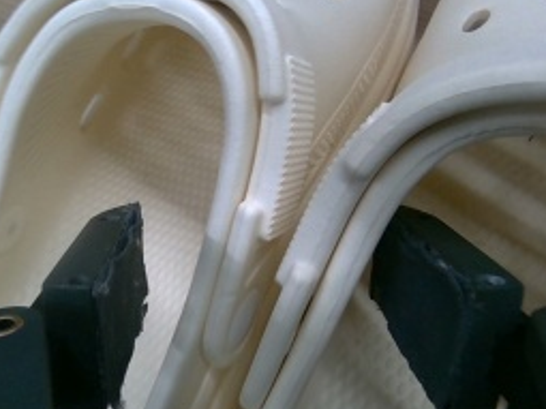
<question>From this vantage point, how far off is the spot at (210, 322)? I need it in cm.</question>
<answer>Approx. 11 centimetres</answer>
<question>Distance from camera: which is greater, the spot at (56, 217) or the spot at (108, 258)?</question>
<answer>The spot at (56, 217)</answer>
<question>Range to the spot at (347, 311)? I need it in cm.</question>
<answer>Approx. 16 centimetres</answer>
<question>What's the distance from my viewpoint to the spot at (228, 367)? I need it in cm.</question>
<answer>Approx. 11 centimetres</answer>
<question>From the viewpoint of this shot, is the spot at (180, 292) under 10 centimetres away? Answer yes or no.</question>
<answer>No</answer>
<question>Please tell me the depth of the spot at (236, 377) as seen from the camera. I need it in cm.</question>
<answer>Approx. 11 centimetres</answer>
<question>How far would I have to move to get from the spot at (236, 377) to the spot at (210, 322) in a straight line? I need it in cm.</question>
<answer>Approx. 2 centimetres</answer>
